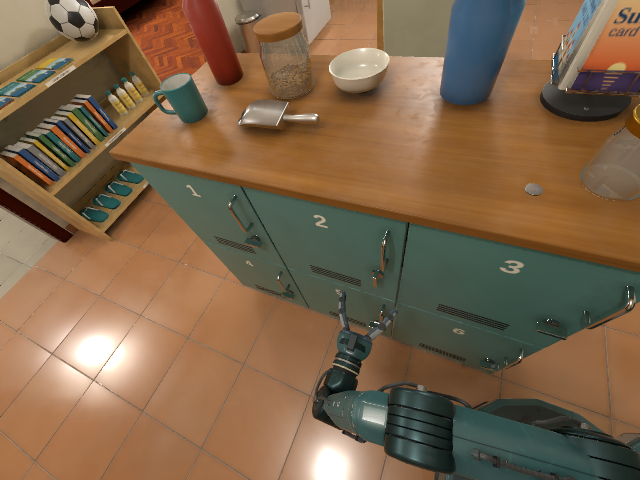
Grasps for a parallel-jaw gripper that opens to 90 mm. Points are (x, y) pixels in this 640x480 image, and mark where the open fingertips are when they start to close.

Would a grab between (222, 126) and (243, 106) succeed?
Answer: No

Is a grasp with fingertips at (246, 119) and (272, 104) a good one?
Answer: No

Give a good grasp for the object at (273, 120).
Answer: [[276, 135], [295, 112]]

